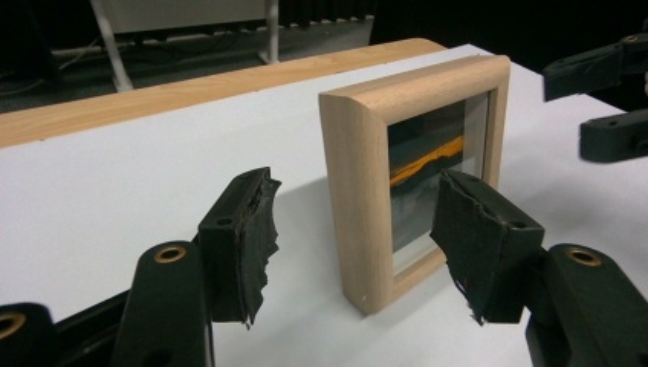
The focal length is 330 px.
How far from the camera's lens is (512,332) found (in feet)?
0.64

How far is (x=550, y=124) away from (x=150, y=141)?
432 millimetres

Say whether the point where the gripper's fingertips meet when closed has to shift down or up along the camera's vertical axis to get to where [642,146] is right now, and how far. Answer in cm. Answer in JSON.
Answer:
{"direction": "up", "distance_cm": 2.6}

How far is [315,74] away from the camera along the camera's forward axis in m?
0.47

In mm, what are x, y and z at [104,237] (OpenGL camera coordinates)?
(-143, -35, -215)

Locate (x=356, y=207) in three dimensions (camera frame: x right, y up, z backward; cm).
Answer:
(1.6, -1.1, -16.1)

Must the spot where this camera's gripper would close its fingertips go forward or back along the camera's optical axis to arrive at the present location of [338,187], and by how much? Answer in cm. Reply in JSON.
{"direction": "forward", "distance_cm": 5.2}

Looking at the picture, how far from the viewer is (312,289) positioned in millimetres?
202

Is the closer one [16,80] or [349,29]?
[16,80]

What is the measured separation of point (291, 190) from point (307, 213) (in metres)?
0.03

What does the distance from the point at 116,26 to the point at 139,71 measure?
275mm

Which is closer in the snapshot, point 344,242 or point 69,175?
point 344,242

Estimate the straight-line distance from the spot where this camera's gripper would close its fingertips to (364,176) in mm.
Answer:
42

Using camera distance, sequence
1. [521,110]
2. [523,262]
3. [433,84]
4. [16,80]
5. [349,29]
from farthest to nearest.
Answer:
[349,29], [16,80], [521,110], [433,84], [523,262]

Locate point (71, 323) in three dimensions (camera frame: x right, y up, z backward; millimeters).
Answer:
(-46, -26, -60)

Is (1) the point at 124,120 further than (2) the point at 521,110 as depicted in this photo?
No

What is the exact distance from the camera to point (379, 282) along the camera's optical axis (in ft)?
0.58

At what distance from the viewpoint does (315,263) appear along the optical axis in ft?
0.71

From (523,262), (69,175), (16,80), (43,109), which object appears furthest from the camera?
(16,80)

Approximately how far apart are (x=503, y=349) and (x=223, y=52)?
6.466ft

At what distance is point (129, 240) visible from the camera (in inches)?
8.45

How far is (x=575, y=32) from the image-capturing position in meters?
0.79

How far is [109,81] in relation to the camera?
151.2 centimetres

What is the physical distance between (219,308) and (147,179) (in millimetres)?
215

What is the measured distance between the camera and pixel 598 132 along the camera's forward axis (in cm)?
16.1

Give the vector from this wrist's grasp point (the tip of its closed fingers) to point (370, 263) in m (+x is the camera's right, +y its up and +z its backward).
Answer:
(0.015, -0.034, -0.059)

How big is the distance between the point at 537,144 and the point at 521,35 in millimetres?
725
